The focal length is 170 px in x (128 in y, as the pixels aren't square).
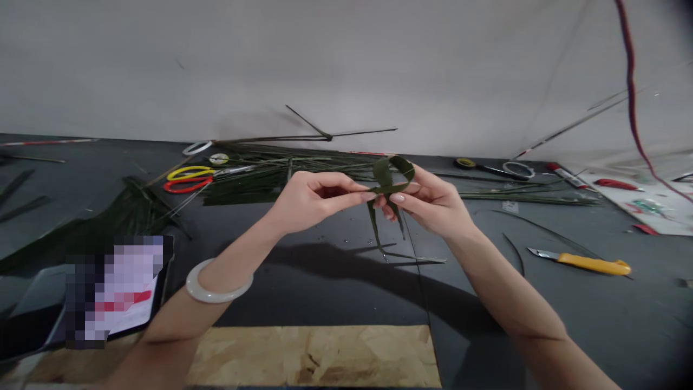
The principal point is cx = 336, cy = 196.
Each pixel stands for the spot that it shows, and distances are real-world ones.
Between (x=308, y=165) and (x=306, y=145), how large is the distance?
0.119 m

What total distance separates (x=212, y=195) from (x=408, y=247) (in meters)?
0.459

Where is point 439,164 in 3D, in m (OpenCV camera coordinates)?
(0.337, -0.139, 0.559)

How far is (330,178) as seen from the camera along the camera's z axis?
0.168 metres

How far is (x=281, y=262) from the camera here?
1.009ft

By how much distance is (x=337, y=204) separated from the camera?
16.1 centimetres

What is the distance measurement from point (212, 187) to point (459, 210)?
48.3 centimetres

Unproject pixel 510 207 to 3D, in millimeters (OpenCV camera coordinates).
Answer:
(453, 35, 445)

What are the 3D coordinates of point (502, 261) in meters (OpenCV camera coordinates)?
(0.190, 0.097, 0.196)

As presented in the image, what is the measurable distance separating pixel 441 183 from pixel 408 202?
0.041 metres

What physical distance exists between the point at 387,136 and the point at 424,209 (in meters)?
0.441

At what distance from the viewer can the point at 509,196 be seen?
467 mm

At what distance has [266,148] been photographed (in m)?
0.520

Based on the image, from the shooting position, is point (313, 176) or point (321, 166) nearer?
point (313, 176)

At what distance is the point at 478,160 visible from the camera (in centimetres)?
58.0

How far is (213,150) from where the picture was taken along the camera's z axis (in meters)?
0.539

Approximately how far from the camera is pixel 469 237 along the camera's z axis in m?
0.178

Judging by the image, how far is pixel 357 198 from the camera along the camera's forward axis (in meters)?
0.166

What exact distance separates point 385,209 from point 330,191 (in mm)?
68
